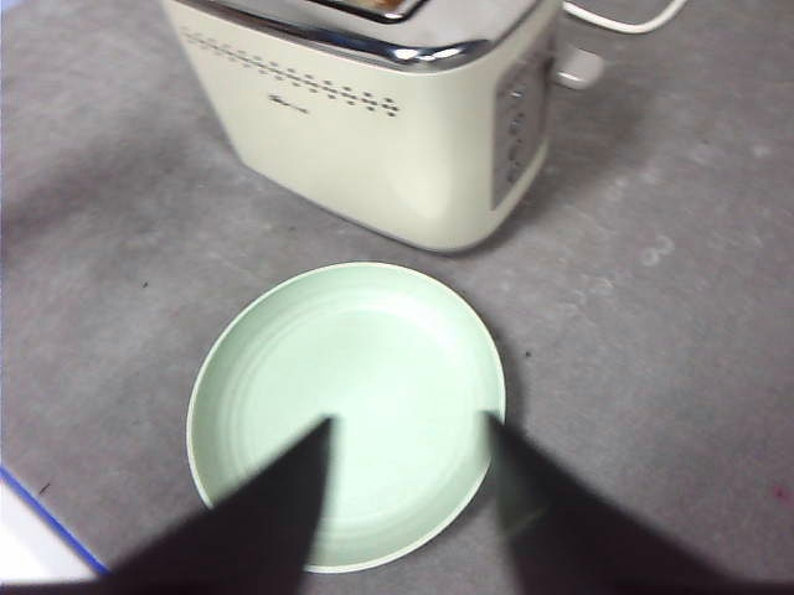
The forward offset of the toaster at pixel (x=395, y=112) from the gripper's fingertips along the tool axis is 21.7 cm.
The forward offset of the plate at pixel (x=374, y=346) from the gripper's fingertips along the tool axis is 24.5 cm.
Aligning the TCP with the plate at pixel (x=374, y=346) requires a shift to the left.
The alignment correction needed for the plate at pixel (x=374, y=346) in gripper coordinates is 2.3 cm left and 10.1 cm down.
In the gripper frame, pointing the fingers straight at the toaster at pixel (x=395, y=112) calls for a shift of 0.7 cm left and 5.5 cm up.
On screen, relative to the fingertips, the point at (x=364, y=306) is higher.
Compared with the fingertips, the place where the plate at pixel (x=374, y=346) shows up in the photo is higher.
